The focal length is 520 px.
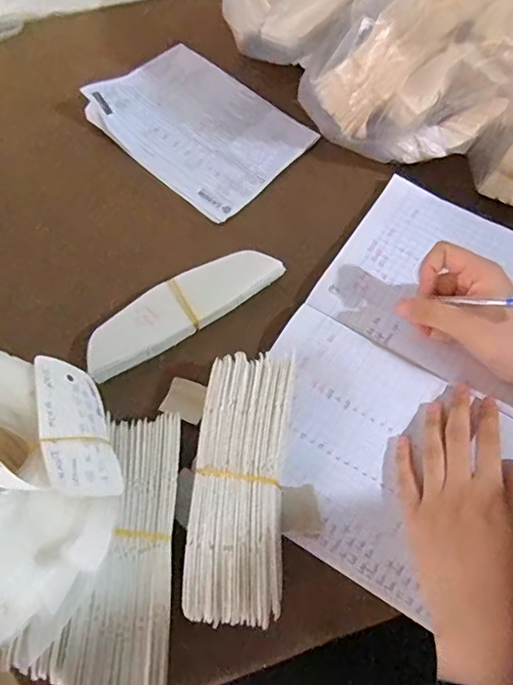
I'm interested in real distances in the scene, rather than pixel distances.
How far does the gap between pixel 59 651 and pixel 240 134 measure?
0.471 metres

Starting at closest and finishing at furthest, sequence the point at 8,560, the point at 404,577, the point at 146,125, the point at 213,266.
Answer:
the point at 8,560
the point at 404,577
the point at 213,266
the point at 146,125

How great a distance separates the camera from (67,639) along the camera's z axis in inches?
11.87

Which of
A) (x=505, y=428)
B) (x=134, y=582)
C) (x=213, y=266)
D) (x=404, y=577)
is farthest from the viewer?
(x=213, y=266)

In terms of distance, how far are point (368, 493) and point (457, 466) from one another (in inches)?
2.76

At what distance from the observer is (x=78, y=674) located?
0.973ft

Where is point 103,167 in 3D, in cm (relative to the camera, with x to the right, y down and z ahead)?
(-15.1, -17.3, 54.0)

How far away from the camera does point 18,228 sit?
526 mm

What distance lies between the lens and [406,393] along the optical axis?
422 millimetres

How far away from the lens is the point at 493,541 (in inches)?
13.34

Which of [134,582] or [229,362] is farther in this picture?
[229,362]

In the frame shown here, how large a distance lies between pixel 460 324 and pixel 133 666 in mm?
318

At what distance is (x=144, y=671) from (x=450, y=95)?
0.492 m

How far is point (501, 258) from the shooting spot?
477 millimetres

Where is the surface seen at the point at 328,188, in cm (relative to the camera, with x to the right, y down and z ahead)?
(7.2, -15.1, 51.8)

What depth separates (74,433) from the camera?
34.6 centimetres

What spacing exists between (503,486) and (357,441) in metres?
0.111

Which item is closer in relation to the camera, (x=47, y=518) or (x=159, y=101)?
(x=47, y=518)

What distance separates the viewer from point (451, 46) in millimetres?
434

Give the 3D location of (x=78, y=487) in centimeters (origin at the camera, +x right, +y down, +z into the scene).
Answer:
(-10.8, 8.9, 32.5)

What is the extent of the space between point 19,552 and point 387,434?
10.51 inches

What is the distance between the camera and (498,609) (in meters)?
0.316

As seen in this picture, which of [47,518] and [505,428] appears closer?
[47,518]
